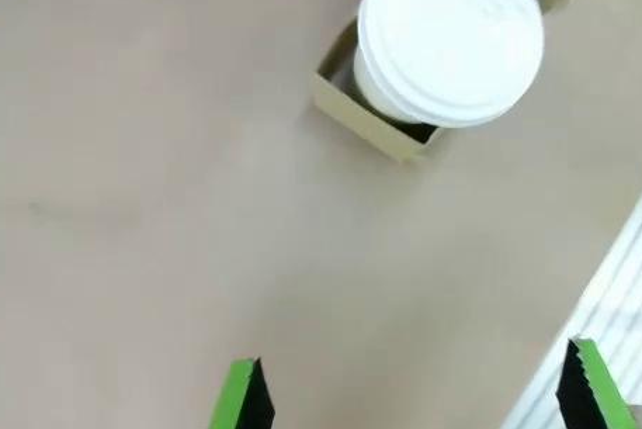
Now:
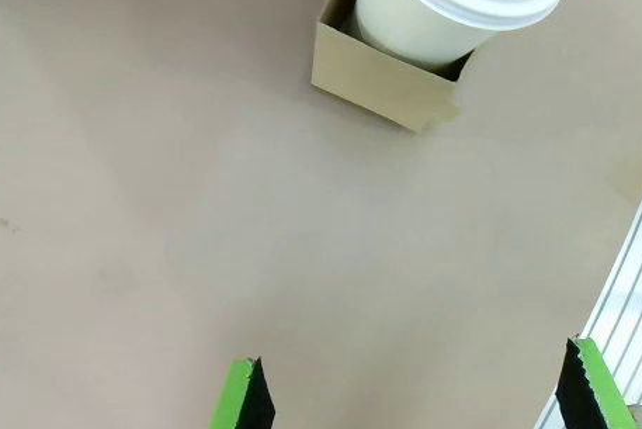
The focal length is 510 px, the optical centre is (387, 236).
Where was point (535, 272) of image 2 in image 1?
[513, 292]
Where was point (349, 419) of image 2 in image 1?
[330, 409]
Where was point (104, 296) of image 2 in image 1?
[124, 285]
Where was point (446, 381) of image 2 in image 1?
[420, 384]
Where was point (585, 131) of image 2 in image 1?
[574, 163]
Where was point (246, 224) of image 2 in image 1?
[252, 231]
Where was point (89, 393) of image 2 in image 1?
[105, 367]
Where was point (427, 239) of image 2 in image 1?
[413, 256]
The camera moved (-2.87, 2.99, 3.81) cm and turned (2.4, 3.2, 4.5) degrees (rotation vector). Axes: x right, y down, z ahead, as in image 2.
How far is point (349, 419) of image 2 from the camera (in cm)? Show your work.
Same point in image 1: (330, 409)
Lens distortion: too large to triangulate
Depth ≈ 35.4 cm
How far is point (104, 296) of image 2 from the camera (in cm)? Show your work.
Same point in image 1: (124, 285)
Lens distortion: too large to triangulate
Depth ≈ 32.1 cm
